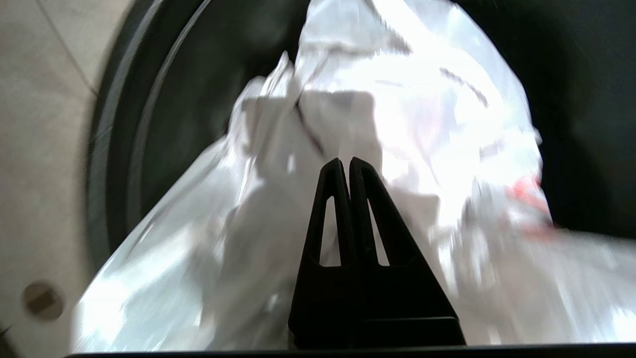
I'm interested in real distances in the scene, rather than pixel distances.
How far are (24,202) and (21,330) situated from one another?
7.24 inches

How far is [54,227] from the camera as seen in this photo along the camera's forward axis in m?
0.420

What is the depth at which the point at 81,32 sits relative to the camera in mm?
372

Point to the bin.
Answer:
(169,99)

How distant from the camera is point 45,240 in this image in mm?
424

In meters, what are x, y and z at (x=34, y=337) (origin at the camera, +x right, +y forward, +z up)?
(-0.391, 0.446, -0.215)

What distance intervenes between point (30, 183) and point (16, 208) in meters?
0.040

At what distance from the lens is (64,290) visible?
432 mm

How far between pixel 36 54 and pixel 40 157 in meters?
0.124

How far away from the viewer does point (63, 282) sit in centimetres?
43.0

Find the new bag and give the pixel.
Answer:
(422, 99)

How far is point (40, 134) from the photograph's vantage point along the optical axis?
40.3 centimetres

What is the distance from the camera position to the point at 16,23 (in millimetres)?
390

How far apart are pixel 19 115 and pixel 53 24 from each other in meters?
0.120

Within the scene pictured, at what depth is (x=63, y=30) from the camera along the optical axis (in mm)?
377

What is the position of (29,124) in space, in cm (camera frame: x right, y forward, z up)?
(-35.9, 40.2, 7.2)
